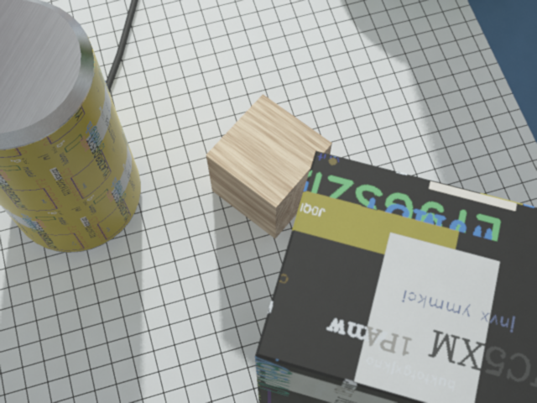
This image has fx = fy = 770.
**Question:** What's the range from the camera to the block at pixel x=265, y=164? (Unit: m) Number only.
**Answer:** 0.355

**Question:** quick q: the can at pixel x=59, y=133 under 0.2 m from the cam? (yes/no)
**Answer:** No

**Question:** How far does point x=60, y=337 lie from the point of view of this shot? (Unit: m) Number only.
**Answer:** 0.367

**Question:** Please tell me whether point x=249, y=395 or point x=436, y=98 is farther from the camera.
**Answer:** point x=436, y=98

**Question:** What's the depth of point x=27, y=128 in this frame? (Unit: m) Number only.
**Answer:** 0.273

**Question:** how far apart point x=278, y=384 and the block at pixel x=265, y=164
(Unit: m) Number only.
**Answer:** 0.138

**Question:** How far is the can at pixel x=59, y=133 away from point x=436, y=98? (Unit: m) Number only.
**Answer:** 0.218

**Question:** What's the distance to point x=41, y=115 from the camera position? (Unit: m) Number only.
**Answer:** 0.275

